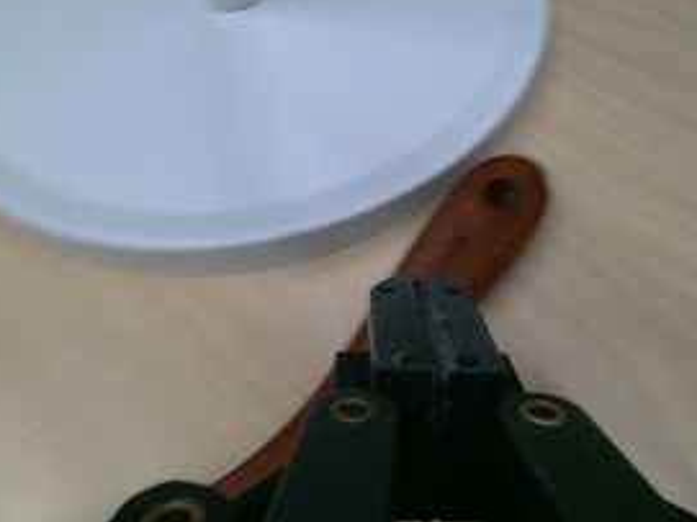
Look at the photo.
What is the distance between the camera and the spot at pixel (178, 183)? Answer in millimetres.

I'd estimate 153 mm.

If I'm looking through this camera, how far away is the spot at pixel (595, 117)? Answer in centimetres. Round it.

17 cm, roughly.

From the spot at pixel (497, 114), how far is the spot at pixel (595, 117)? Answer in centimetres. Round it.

I'd say 4 cm.

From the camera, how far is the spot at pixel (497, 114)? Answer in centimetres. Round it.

16 cm from the camera.

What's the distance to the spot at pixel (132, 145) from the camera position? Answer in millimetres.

It's 161 mm away.

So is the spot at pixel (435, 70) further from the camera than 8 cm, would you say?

yep

